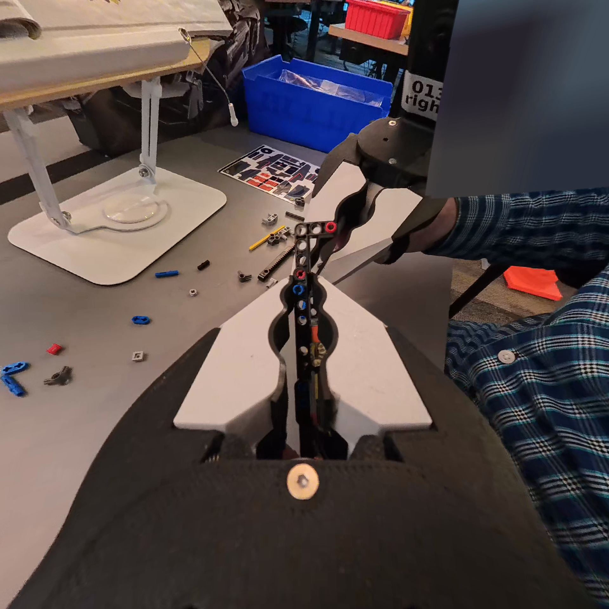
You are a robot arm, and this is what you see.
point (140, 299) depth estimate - 273 mm
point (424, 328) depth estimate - 303 mm
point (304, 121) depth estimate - 519 mm
